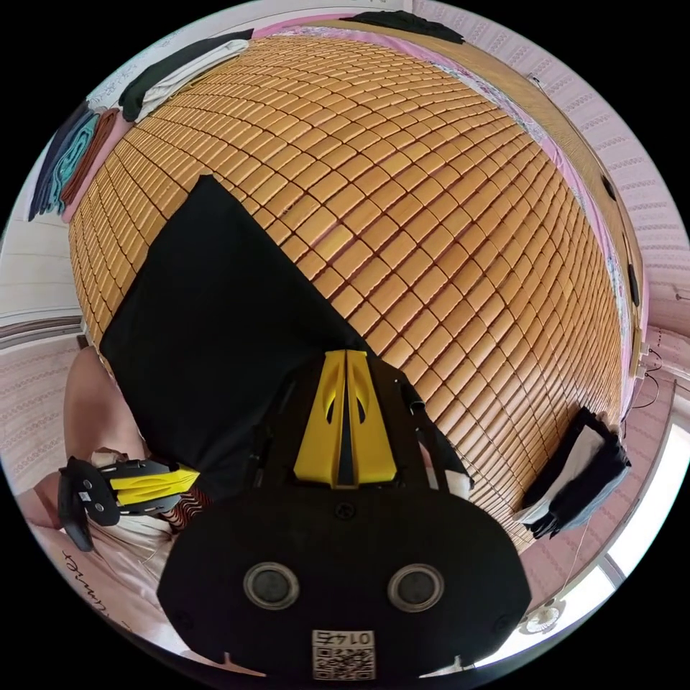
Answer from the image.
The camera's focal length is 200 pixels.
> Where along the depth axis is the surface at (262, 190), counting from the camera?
Seen from the camera, the surface at (262, 190) lies at a depth of 0.152 m.
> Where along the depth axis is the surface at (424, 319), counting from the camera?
Seen from the camera, the surface at (424, 319) lies at a depth of 0.181 m.
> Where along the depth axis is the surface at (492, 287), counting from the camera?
Seen from the camera, the surface at (492, 287) lies at a depth of 0.176 m.
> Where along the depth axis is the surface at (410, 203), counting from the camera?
Seen from the camera, the surface at (410, 203) lies at a depth of 0.163 m.
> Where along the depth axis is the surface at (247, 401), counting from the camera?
Seen from the camera, the surface at (247, 401) lies at a depth of 0.176 m.
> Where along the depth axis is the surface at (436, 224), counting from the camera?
Seen from the camera, the surface at (436, 224) lies at a depth of 0.167 m.
